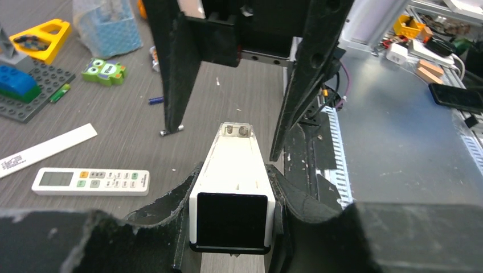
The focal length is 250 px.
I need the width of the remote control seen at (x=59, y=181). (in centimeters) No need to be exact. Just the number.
4
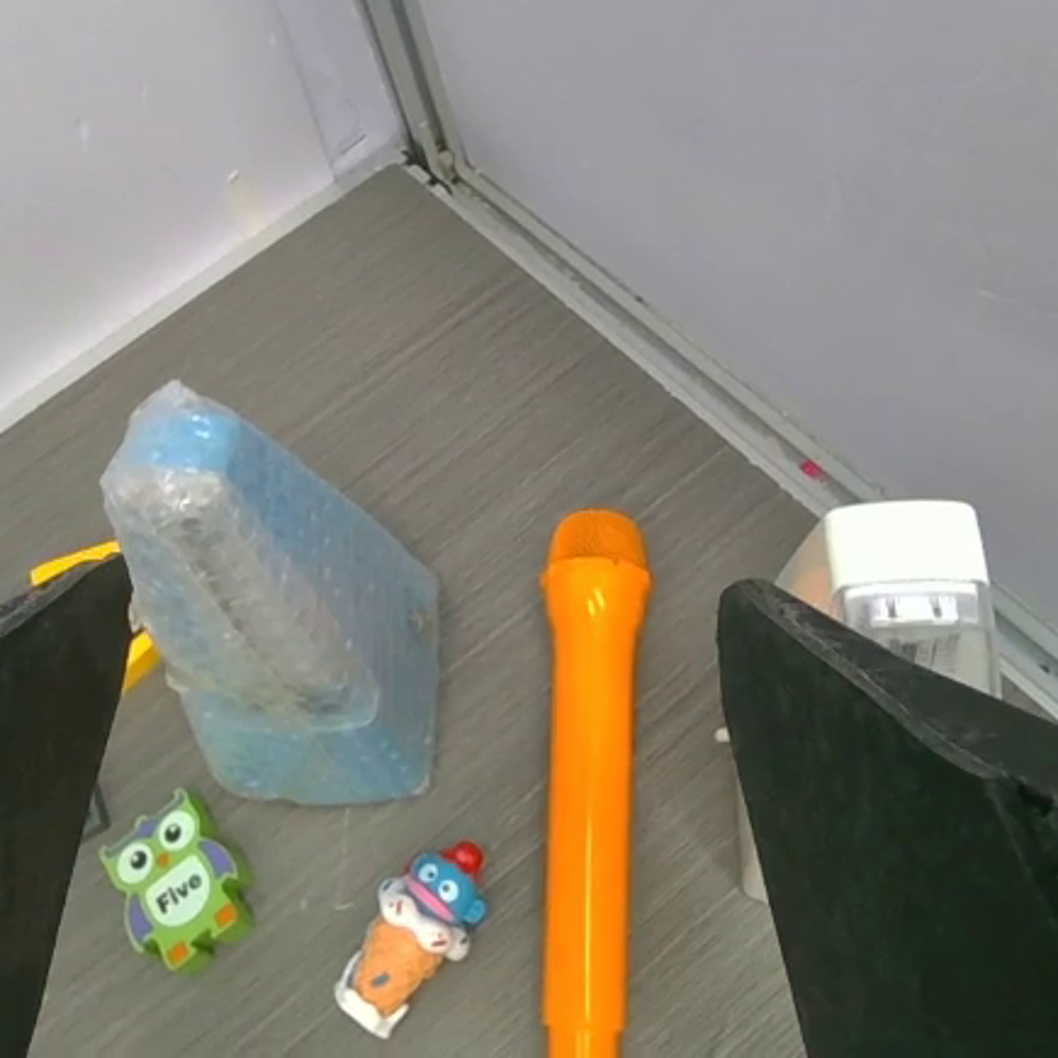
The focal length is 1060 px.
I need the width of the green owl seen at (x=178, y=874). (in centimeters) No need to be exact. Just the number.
5
